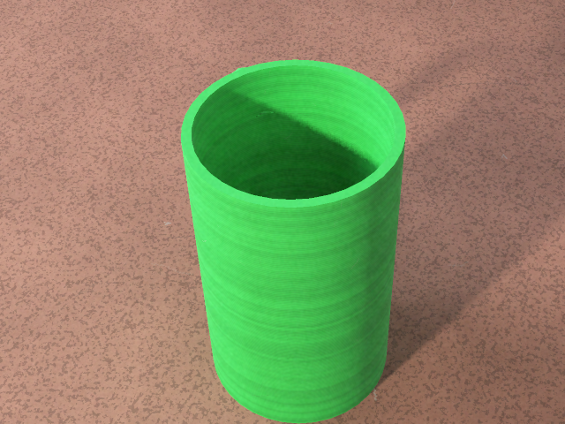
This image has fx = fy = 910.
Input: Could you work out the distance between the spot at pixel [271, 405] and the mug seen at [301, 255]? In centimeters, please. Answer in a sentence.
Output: The mug seen at [301, 255] lies at a distance from the spot at pixel [271, 405] of about 8.0 centimetres.
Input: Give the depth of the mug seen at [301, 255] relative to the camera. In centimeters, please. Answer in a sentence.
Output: From where the picture was taken, the mug seen at [301, 255] is about 25.5 centimetres away.
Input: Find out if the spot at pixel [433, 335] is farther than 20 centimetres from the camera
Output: Yes
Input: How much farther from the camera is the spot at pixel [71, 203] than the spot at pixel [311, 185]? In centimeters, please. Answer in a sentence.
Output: Depth-wise, the spot at pixel [71, 203] exceeds the spot at pixel [311, 185] by 7.8 centimetres.
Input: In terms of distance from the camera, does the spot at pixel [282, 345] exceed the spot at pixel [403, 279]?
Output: No
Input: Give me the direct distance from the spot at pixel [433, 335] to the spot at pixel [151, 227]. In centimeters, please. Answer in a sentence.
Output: The real-world distance between the spot at pixel [433, 335] and the spot at pixel [151, 227] is approximately 12.8 centimetres.
